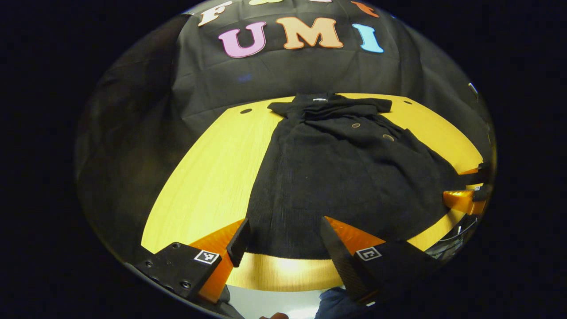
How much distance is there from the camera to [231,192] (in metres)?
0.195

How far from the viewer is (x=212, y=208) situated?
17.4 centimetres

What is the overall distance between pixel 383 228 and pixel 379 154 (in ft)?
0.393

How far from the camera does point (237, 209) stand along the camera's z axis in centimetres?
17.0

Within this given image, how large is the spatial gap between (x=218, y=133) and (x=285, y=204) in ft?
1.112

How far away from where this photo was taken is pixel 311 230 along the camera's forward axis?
12.8 cm

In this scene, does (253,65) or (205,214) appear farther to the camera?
(253,65)

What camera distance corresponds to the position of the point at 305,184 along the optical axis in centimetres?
17.6

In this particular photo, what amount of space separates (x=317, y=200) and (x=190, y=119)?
3.181 feet

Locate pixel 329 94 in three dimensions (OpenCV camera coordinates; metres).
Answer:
(0.162, -0.269, 0.426)

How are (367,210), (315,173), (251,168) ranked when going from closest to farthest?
(367,210)
(315,173)
(251,168)

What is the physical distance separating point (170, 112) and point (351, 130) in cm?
92.5

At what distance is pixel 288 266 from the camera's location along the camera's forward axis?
0.104 metres

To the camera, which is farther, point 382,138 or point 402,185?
point 382,138

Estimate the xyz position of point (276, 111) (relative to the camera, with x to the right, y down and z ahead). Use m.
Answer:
(-0.021, -0.170, 0.403)

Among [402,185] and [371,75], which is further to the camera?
[371,75]

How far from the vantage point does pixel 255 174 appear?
0.218 metres

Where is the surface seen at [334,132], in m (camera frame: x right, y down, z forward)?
(0.094, -0.061, 0.245)

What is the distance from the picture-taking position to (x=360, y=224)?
0.118 meters

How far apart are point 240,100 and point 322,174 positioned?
76.1 centimetres

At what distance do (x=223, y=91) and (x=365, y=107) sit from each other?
0.760 meters

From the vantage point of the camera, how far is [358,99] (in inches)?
12.16

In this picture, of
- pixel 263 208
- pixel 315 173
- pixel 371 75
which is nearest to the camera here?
pixel 263 208
